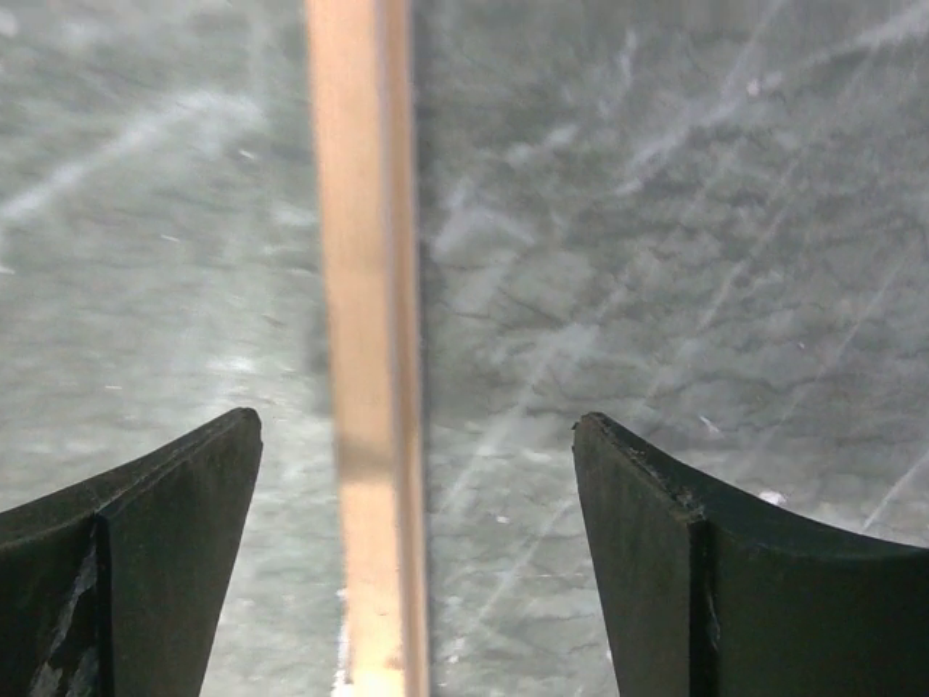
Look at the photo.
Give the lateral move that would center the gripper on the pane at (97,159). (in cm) Maybe 8.4 cm left.
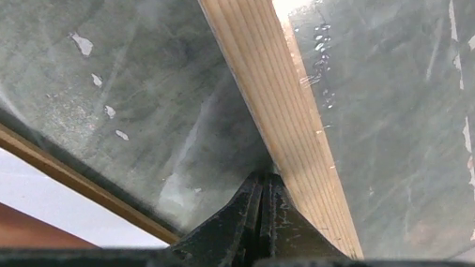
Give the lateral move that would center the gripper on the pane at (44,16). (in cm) Maybe 5.0 cm left.
